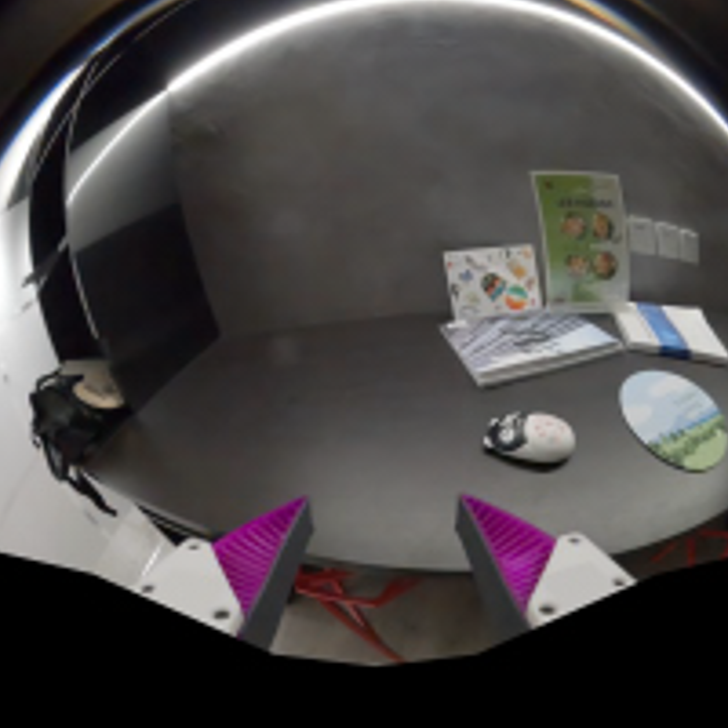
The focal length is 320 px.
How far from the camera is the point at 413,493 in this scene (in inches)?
12.15

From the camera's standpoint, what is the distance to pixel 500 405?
1.312 feet

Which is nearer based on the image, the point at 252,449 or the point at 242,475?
the point at 242,475

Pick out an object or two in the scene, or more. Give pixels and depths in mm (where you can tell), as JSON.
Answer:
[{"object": "green card", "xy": [576, 227], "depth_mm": 496}, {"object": "dark monitor", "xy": [132, 300], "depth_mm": 626}, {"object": "round green-patterned mouse mat", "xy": [678, 420]}, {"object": "dark desk", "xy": [333, 427], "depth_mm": 439}]

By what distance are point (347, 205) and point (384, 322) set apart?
294mm

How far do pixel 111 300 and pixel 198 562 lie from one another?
0.759m

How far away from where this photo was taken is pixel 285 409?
50.6cm

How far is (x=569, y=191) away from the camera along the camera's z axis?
0.464 m

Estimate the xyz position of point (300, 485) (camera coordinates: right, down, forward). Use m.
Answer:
(-0.076, 0.142, 0.350)

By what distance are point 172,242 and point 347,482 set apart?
0.830 metres

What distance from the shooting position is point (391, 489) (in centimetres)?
31.9

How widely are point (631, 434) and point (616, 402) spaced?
0.071 m

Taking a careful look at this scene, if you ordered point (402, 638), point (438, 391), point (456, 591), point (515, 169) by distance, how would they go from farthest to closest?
point (456, 591) > point (402, 638) > point (515, 169) > point (438, 391)

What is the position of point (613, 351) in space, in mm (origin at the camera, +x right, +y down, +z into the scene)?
(434, -28, 429)

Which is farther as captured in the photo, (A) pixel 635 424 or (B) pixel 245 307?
(B) pixel 245 307

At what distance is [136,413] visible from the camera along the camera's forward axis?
62.2cm

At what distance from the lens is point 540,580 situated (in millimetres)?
67

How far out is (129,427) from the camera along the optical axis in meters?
0.568
